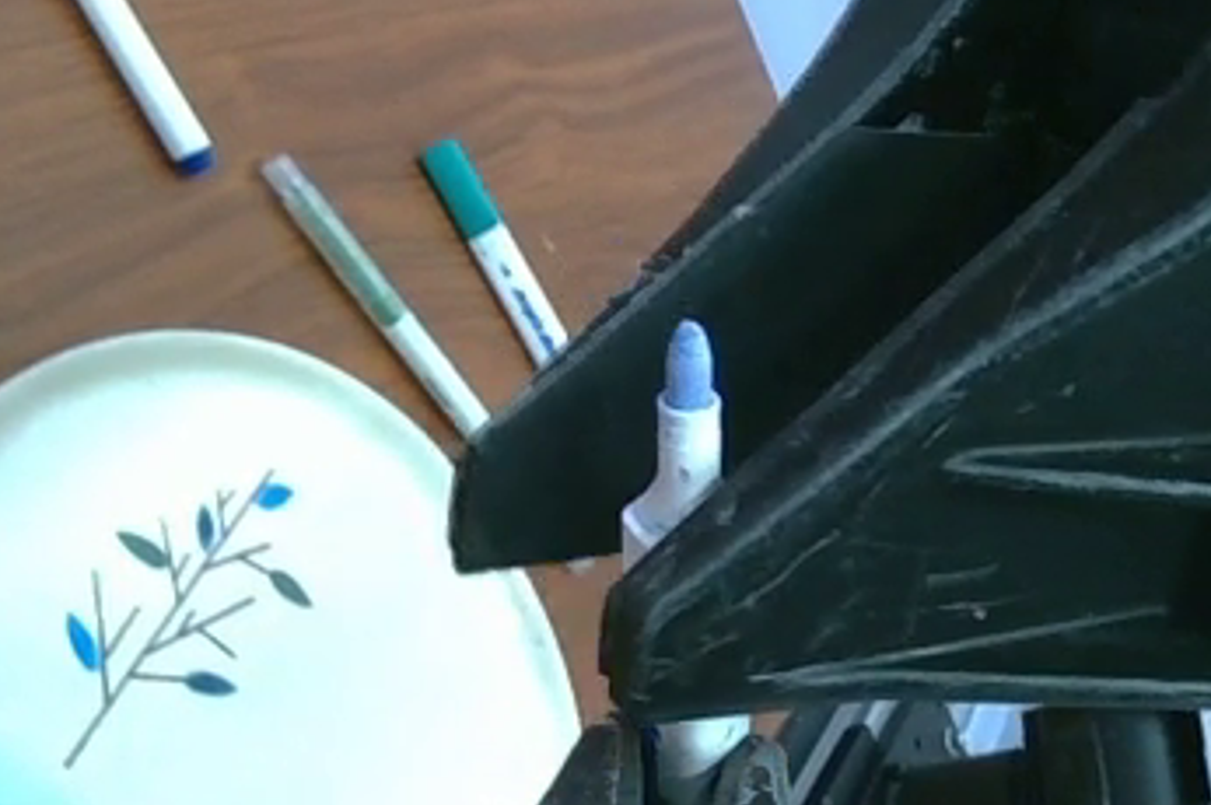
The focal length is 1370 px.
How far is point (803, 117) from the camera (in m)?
0.158
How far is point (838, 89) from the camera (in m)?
0.158
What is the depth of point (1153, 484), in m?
0.132
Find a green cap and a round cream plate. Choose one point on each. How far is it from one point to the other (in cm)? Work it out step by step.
Green cap: pixel (449, 173), depth ≈ 42.6 cm
Round cream plate: pixel (169, 719), depth ≈ 28.6 cm
Gap in the image plane ≈ 15.4 cm
Depth gap = 42.6 − 28.6 = 14.0 cm
Total distance = √(gap in the image plane² + depth gap²) = √(15.4² + 14.0²) = 20.8 cm
